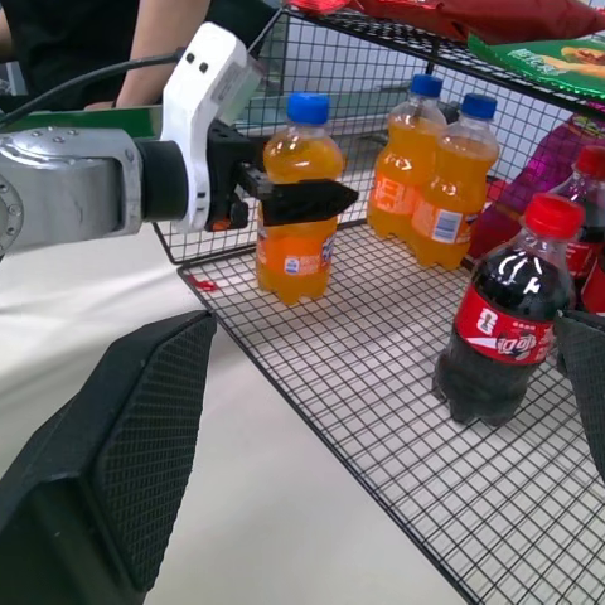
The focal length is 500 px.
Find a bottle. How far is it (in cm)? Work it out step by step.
Pixel: (502, 334)
Edges: (468, 421), (559, 197)
Apparent size = √((559 - 468)² + (421 - 197)²) = 242 px
Real size ≈ 15.1 cm
Depth = focal length × real size / apparent size = 500 × 15.1 / 242 = 31.2 cm
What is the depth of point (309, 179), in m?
0.336
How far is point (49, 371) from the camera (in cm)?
31.5
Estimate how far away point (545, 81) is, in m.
0.216
